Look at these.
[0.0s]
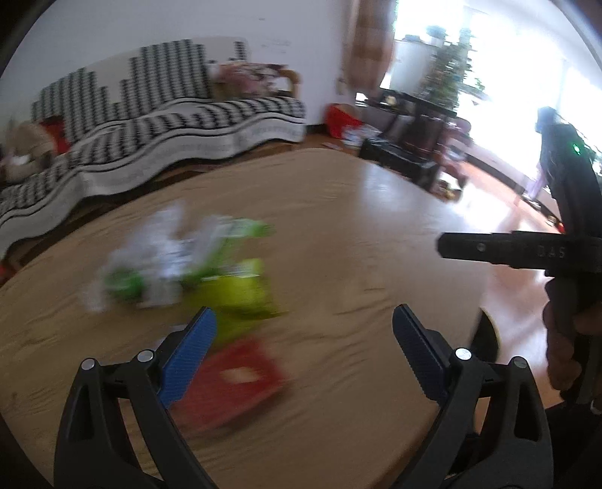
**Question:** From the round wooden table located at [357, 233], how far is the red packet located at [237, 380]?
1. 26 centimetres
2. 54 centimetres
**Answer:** 1.

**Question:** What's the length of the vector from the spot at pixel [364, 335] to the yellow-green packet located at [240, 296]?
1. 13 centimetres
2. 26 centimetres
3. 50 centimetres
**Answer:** 1.

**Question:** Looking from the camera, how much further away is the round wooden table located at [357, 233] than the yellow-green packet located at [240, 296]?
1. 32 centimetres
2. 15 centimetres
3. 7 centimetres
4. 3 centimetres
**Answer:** 2.

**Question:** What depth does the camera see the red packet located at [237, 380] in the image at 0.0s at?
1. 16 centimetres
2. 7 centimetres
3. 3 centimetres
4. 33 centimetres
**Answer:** 1.

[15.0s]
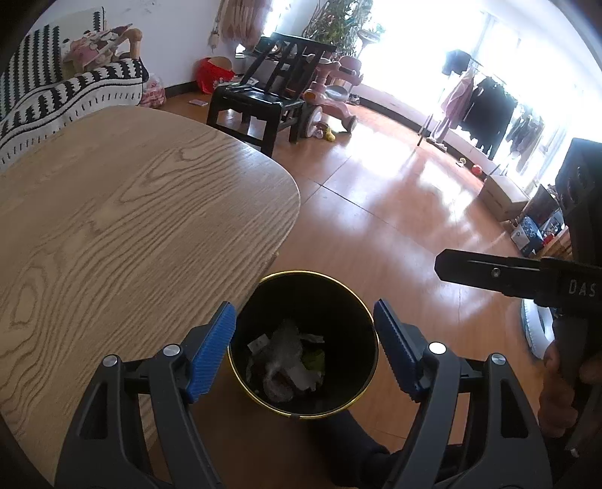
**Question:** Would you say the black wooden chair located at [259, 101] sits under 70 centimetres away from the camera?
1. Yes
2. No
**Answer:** 2.

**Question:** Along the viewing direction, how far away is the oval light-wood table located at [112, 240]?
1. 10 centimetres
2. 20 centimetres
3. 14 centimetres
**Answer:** 3.

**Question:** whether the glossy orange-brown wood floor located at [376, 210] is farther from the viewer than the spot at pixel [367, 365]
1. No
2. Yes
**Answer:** 2.

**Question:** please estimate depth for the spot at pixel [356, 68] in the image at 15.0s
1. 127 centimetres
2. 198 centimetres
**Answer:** 1.

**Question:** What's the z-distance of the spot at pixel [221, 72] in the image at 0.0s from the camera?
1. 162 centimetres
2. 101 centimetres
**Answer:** 2.

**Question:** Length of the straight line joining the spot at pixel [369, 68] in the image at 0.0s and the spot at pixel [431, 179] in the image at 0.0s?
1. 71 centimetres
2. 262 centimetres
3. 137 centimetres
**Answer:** 3.

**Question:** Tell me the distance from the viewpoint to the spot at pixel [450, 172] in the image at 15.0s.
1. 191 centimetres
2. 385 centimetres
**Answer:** 1.

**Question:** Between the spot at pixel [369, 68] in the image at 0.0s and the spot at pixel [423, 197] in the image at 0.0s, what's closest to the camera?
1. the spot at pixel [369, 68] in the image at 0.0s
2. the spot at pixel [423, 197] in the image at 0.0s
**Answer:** 2.

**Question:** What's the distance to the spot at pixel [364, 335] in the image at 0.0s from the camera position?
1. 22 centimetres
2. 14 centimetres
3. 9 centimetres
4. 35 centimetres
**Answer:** 1.

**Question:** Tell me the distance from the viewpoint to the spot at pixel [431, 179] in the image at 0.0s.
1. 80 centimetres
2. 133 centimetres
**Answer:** 2.

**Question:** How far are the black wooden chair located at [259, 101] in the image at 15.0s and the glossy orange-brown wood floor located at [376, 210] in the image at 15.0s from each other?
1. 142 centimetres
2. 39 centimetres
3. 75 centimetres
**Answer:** 3.

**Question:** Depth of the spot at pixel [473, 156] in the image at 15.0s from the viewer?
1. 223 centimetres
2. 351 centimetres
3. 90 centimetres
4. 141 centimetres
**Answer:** 1.

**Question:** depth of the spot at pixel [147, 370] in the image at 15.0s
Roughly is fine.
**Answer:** 6 centimetres.

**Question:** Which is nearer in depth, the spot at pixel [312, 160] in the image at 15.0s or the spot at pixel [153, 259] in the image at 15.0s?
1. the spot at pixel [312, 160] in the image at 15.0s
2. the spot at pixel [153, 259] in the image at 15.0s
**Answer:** 2.

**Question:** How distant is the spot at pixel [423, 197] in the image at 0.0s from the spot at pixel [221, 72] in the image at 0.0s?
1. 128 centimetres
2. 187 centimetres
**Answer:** 1.

